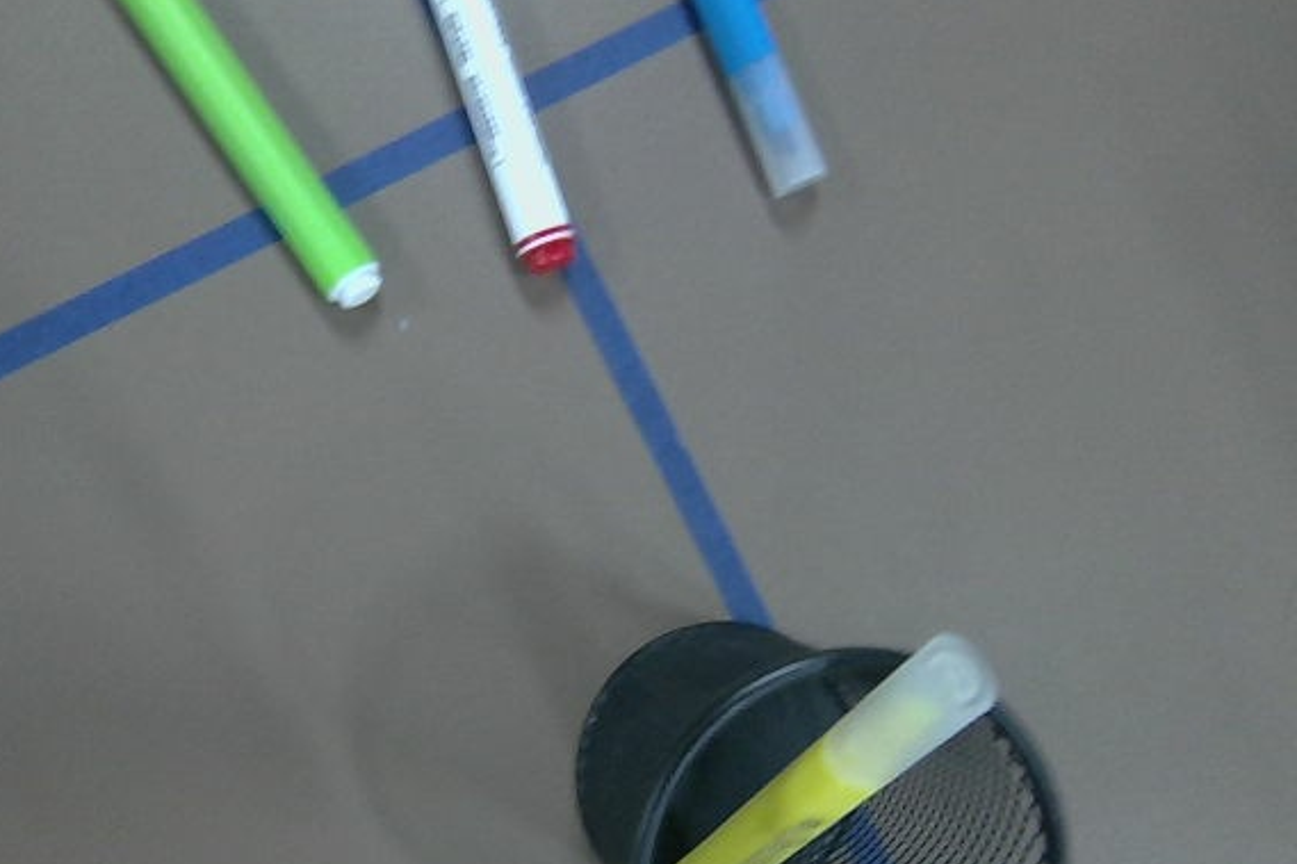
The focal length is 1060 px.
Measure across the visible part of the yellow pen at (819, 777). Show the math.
True size ≈ 1.5 cm
Opposite edges: (803, 755), (846, 813)
Apparent size = √((846 - 803)² + (813 - 755)²) = 72 px
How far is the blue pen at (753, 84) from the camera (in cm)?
28.4
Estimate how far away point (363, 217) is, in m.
0.286
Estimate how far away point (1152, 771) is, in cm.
31.9
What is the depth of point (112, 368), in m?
0.278
